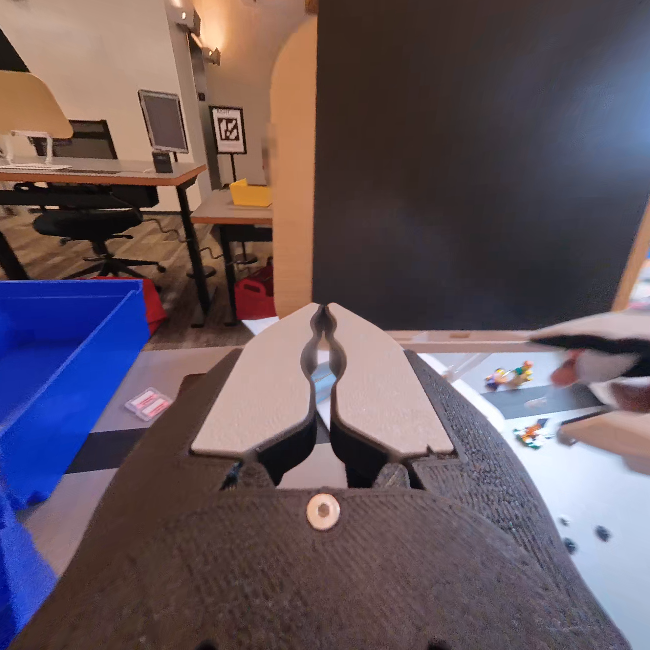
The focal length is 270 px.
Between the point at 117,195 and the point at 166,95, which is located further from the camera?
the point at 166,95

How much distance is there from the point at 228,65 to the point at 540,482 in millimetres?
6914

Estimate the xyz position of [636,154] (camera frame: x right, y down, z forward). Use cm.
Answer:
(25.2, -13.8, 22.1)

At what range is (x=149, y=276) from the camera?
230.7 centimetres

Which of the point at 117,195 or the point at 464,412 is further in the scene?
the point at 117,195

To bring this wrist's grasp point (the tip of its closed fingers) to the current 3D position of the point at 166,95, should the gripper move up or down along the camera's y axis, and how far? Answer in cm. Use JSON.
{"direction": "up", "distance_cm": 144.2}

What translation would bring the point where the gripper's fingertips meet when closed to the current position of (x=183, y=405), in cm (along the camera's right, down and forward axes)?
(-3.8, 3.1, -7.0)

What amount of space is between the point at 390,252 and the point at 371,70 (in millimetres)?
122

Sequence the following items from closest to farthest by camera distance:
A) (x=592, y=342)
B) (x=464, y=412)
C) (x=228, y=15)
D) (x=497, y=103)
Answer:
(x=464, y=412) → (x=592, y=342) → (x=497, y=103) → (x=228, y=15)

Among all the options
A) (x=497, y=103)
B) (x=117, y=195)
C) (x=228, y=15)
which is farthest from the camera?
(x=228, y=15)

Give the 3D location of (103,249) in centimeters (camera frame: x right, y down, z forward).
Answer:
(-159.0, -54.4, 196.0)

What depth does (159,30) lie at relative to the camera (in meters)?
2.952

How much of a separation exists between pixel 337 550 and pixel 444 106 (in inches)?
10.22

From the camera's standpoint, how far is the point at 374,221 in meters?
0.215

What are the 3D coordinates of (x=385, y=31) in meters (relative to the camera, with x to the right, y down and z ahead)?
(0.040, -0.193, 0.180)

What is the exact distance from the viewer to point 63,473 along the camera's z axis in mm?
279

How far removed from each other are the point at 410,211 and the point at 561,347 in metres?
0.142

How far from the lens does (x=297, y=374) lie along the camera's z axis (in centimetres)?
8.5

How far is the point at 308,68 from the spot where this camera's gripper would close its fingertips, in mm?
167

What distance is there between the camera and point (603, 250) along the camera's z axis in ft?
0.795

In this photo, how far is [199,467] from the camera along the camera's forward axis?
60 mm

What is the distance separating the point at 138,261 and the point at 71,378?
2.361 meters

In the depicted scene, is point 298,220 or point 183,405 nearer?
point 183,405

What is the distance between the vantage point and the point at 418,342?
0.232 meters

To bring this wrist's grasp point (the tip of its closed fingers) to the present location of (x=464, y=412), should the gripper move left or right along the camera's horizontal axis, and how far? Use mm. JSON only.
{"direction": "right", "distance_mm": 38}

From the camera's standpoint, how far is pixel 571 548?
0.824 feet

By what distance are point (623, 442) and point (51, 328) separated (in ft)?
2.159
